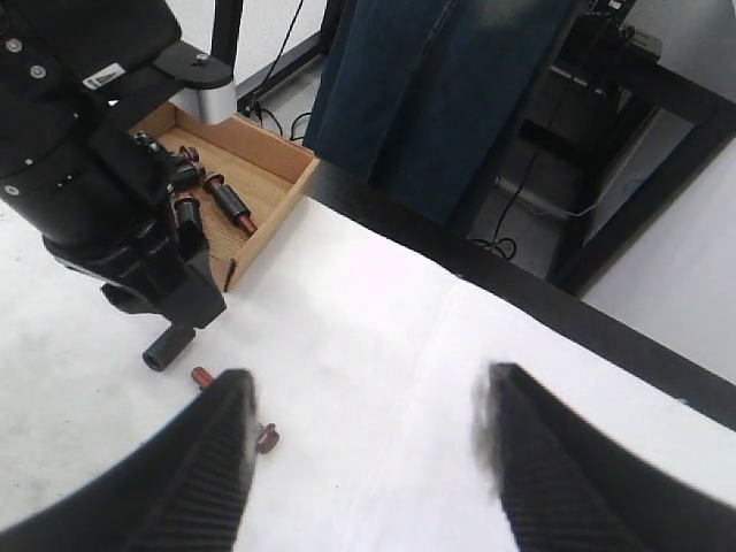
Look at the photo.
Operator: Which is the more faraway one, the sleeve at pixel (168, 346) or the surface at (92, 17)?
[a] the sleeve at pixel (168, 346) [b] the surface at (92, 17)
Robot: a
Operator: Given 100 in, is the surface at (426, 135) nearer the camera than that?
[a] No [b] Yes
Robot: b
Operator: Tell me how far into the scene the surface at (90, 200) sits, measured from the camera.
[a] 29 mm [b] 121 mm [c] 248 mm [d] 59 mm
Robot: c
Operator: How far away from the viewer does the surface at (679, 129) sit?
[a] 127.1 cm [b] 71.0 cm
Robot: a
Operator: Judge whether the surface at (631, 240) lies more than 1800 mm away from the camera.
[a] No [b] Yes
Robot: a
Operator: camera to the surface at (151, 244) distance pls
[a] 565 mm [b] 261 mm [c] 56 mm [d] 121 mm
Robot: b
